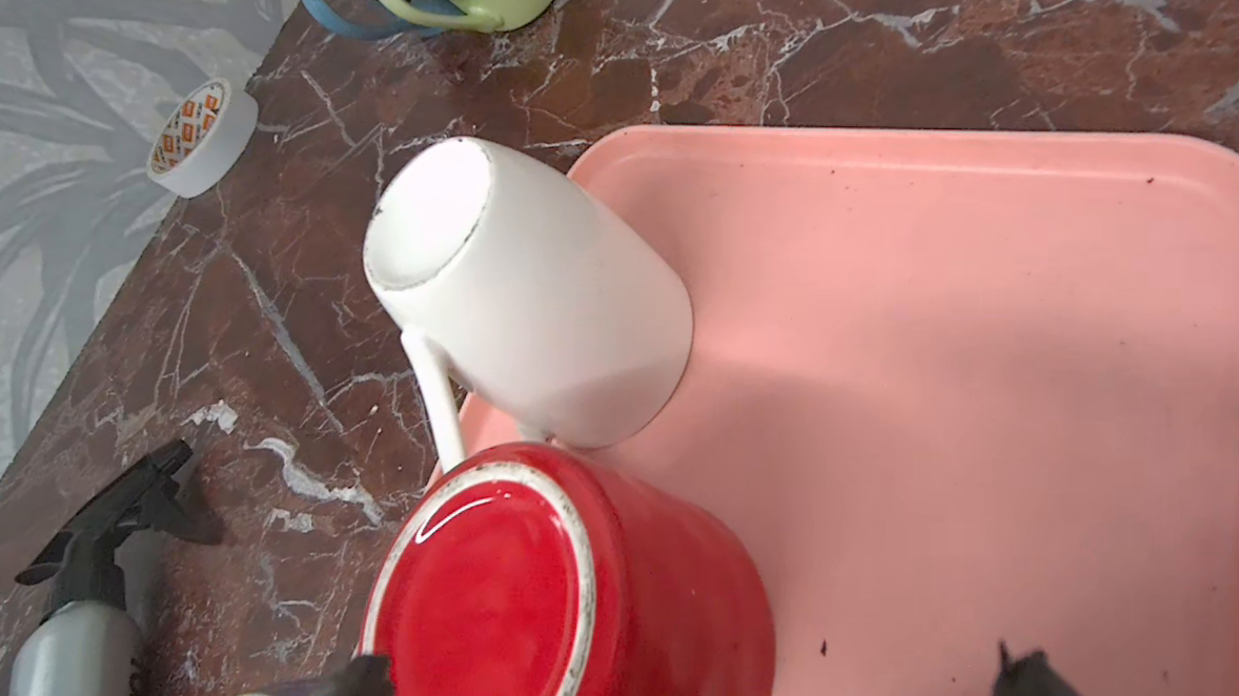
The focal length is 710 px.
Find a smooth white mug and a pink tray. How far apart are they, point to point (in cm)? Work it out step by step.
Smooth white mug: at (532, 302), depth ~ 21.8 cm
Pink tray: at (974, 421), depth ~ 21.9 cm
Difference across the image ~ 14.0 cm
Depth difference = 21.9 - 21.8 = 0.1 cm
Total distance = sqrt(difference across the image**2 + depth difference**2) = sqrt(14.0**2 + 0.1**2) = 14.0 cm
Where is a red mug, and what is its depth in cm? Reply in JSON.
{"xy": [567, 609], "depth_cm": 15.9}
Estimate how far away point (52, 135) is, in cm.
57.0
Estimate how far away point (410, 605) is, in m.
0.181
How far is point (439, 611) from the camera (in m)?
0.177
